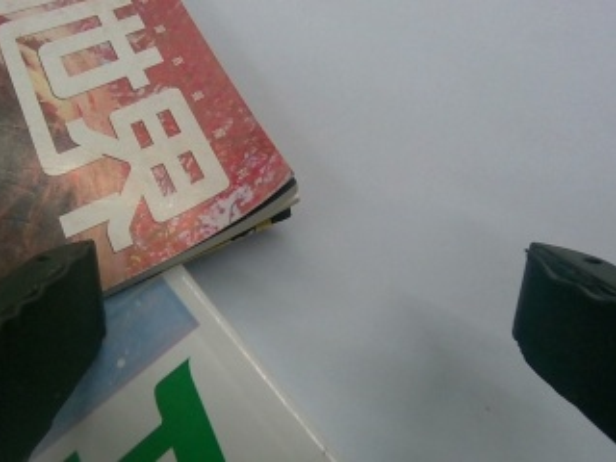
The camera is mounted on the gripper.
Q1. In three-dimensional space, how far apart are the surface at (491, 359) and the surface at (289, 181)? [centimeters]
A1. Around 7.2 cm, point to point.

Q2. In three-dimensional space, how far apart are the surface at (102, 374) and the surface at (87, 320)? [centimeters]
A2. Around 2.0 cm, point to point.

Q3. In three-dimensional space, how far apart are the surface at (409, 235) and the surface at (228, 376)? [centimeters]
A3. Around 6.8 cm, point to point.

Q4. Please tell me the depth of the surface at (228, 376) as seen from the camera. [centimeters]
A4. About 9.1 cm.

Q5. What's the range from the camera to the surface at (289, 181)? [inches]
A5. Estimated at 4.4 in.

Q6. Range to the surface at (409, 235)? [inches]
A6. It's about 5.0 in away.

